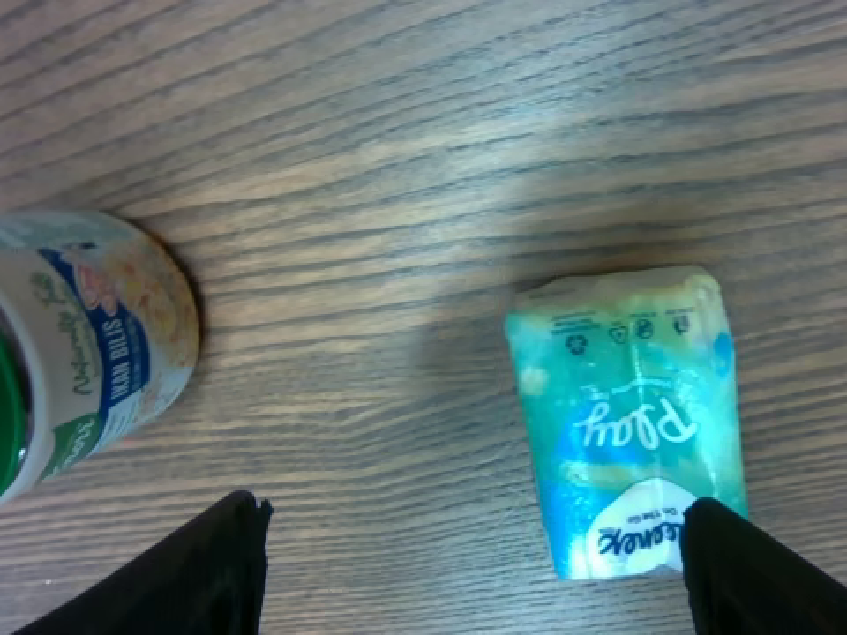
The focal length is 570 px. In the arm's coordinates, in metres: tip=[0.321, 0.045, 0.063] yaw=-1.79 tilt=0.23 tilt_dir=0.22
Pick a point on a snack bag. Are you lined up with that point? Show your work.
Snack bag: at (622, 344)
Spot straight below the gripper: (514, 381)
Gap right in the picture: about 0.025 m
Gap up in the picture: about 0.020 m
Picture right, in the arm's axes = (cos(yaw), sin(yaw)) = (cos(-1.79), sin(-1.79)) = (-0.217, -0.976)
Picture up, in the arm's axes = (-sin(yaw), cos(yaw)) = (0.976, -0.217)
Move = gap right * picture right + gap up * picture up = 0.025 * (-0.217, -0.976) + 0.020 * (0.976, -0.217) = (0.014, -0.029) m
Goal = tip + move = (0.321, 0.045) + (0.014, -0.029) = (0.335, 0.016) m
Distance to move = sqrt(0.014^2 + (-0.029)^2) = 0.032 m
Lined up (within 0.02 m)? 0.032 >= 0.02, so no
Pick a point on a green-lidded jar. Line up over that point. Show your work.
Green-lidded jar: at (64, 325)
Spot straight below the gripper: (514, 381)
Gap right in the picture: about -0.096 m
Gap up in the picture: about 0.025 m
Picture right, in the arm's axes = (cos(yaw), sin(yaw)) = (cos(-1.79), sin(-1.79)) = (-0.217, -0.976)
Picture up, in the arm's axes = (-sin(yaw), cos(yaw)) = (0.976, -0.217)
Move = gap right * picture right + gap up * picture up = -0.096 * (-0.217, -0.976) + 0.025 * (0.976, -0.217) = (0.045, 0.088) m
Goal = tip + move = (0.321, 0.045) + (0.045, 0.088) = (0.366, 0.133) m
Distance to move = sqrt(0.045^2 + 0.088^2) = 0.099 m
Lined up before moving (within 0.02 m)? 0.099 >= 0.02, so no
